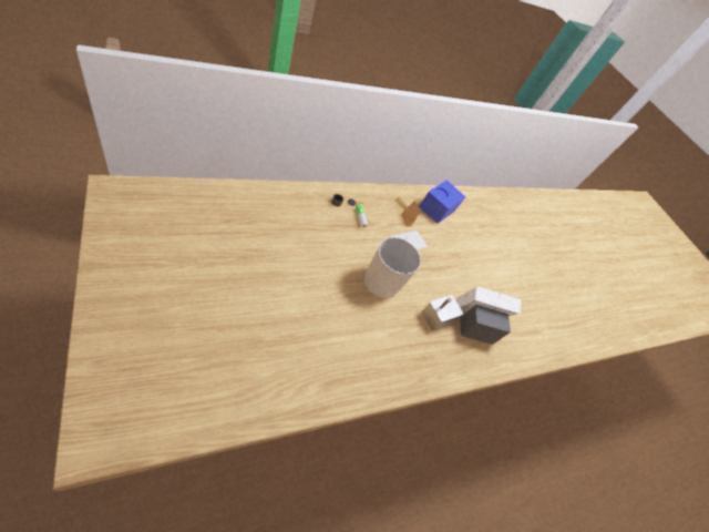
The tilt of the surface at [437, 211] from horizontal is 90 degrees.
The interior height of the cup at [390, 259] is 10.2cm.
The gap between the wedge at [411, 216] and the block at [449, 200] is 5.6cm.
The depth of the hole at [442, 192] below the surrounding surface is 0.7cm.
